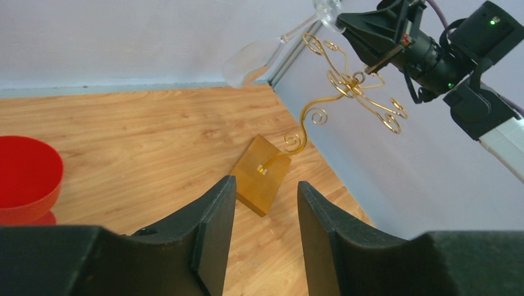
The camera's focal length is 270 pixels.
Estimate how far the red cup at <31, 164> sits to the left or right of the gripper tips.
It's 10.4 inches to the left.
